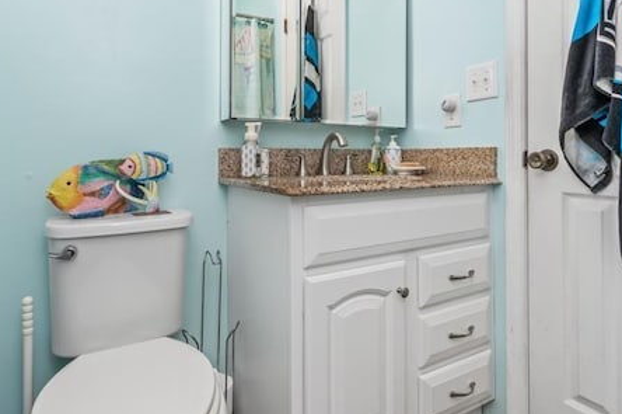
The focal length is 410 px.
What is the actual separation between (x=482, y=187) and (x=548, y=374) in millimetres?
606

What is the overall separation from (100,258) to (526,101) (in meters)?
1.35

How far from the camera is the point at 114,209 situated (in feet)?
4.06

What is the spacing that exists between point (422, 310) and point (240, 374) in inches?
24.5

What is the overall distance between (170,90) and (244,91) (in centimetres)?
25

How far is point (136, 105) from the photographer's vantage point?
4.32 ft

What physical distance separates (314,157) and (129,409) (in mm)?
1038

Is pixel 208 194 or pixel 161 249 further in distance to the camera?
pixel 208 194

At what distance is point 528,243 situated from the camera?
1.31 metres

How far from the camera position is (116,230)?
1.14 metres

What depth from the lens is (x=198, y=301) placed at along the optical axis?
4.76 feet

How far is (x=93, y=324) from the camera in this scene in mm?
1151

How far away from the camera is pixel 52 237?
43.4 inches

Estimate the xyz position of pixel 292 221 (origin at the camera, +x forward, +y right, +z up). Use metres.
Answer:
(1.03, -0.05, -0.03)

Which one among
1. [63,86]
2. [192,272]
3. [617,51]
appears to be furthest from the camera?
[192,272]

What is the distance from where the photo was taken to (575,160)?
3.67 ft

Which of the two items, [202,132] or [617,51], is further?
[202,132]

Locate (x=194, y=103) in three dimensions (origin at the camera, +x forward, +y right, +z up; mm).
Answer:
(1402, -406, 364)

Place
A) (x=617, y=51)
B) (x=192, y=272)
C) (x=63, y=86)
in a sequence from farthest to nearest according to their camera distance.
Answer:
(x=192, y=272) > (x=63, y=86) > (x=617, y=51)

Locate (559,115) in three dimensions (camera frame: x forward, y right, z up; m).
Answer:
(1.16, 0.73, 0.27)

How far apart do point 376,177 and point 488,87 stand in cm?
50

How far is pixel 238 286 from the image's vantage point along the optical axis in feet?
4.49

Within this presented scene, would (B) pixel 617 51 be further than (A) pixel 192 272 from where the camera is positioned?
No
